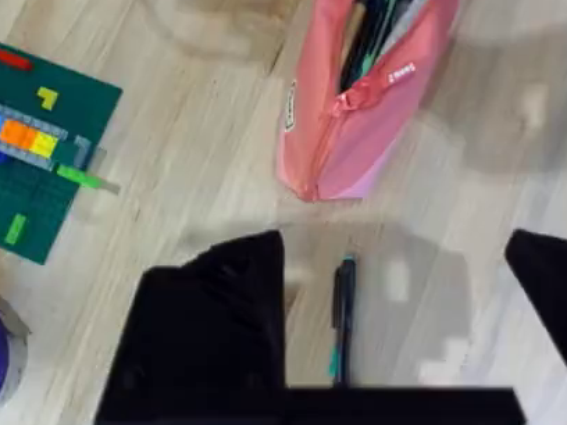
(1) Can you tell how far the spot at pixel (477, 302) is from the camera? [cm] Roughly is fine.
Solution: 40 cm
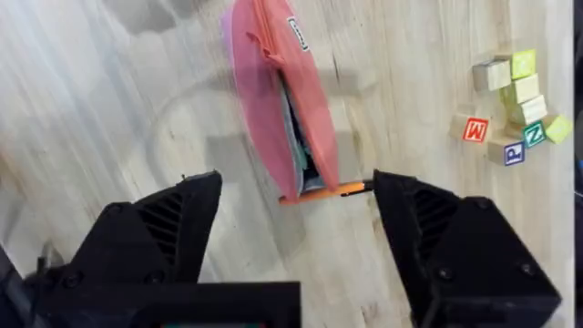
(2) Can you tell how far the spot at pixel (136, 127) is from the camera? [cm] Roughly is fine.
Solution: 39 cm
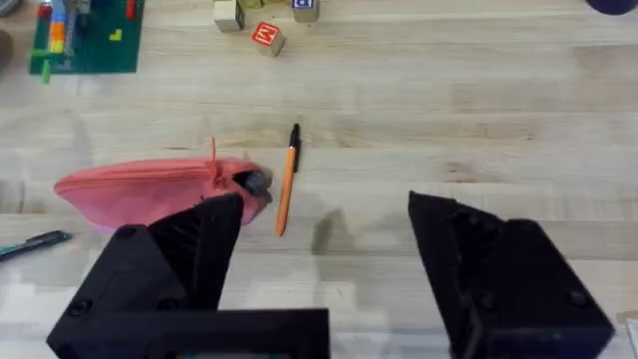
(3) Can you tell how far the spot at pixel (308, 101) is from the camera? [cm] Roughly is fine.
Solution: 49 cm
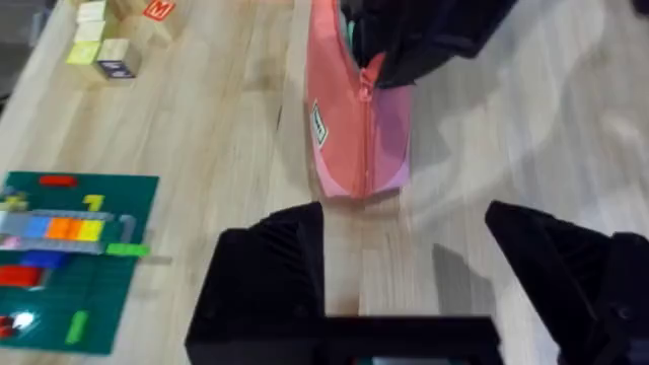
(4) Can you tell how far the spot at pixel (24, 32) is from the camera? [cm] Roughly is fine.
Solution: 153 cm
